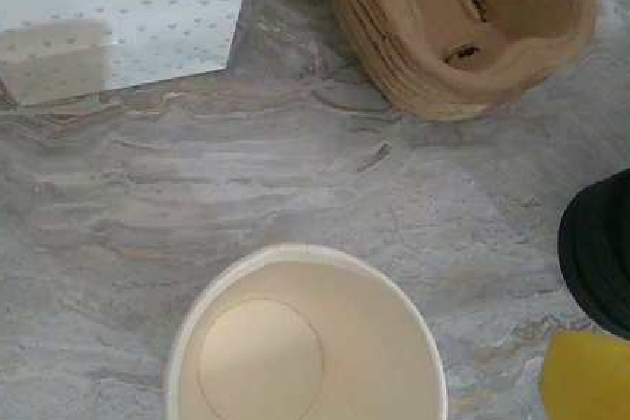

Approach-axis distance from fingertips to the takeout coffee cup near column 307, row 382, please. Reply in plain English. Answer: 13.2 cm more.
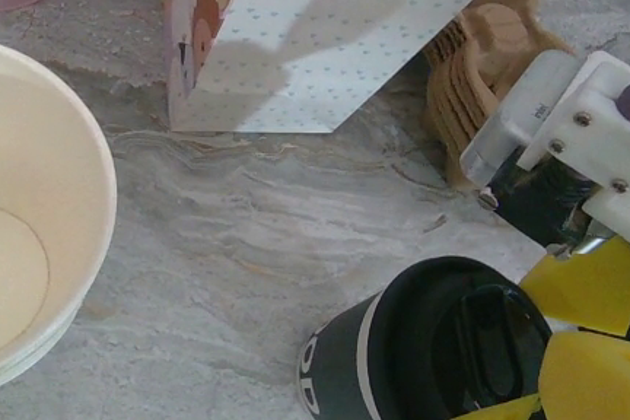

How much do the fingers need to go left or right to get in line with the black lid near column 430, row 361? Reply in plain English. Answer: My estimate is 6.5 cm to the right.
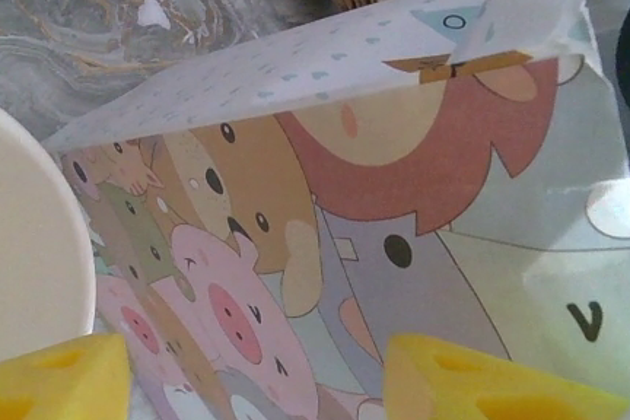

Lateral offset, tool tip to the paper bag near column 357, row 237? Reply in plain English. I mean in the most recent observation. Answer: Around 2.1 cm to the right.
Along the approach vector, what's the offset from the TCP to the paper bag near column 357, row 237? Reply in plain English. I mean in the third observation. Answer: 3.0 cm from the fingertips.
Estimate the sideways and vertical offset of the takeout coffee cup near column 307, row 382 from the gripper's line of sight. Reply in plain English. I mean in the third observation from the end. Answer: You'd go 2.6 cm to the right and 14.9 cm down.
